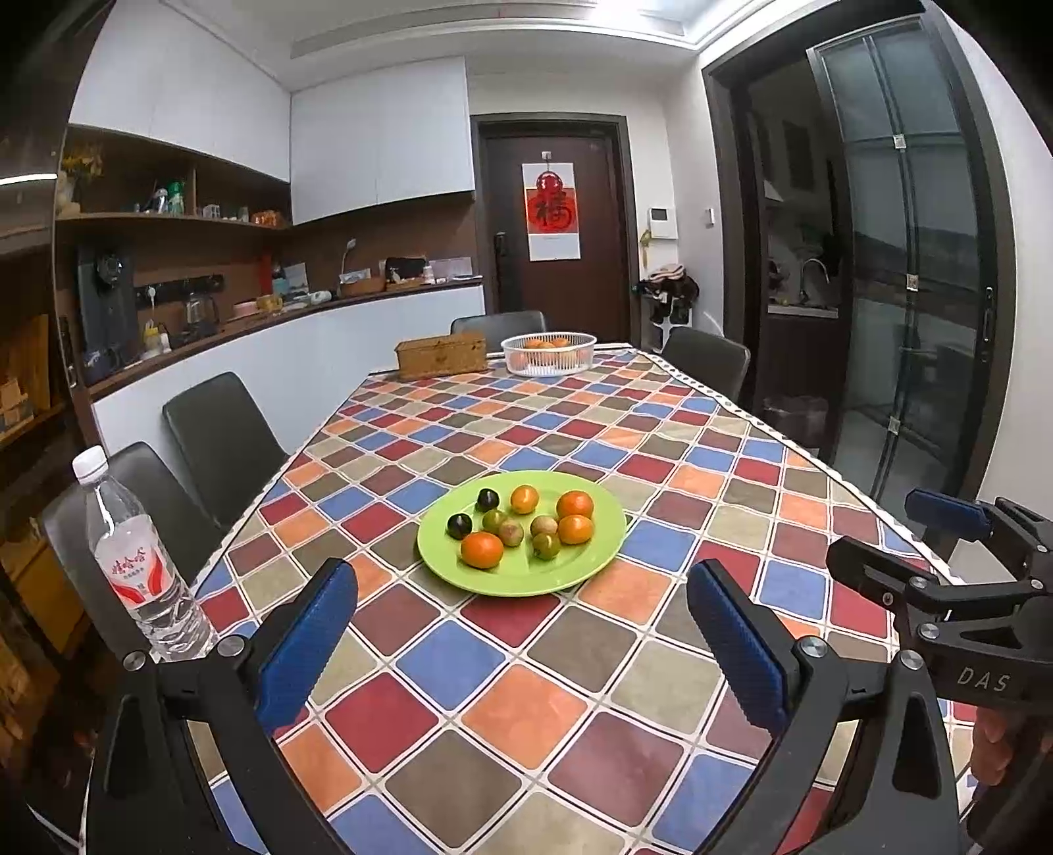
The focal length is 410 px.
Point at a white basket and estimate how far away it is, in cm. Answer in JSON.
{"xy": [572, 357], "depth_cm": 102.7}
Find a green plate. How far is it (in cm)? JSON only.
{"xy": [520, 574], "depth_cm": 36.9}
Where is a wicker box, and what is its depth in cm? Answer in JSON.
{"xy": [444, 354], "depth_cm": 109.1}
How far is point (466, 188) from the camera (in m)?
1.749
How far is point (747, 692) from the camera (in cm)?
6.8
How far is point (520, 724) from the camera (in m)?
0.230
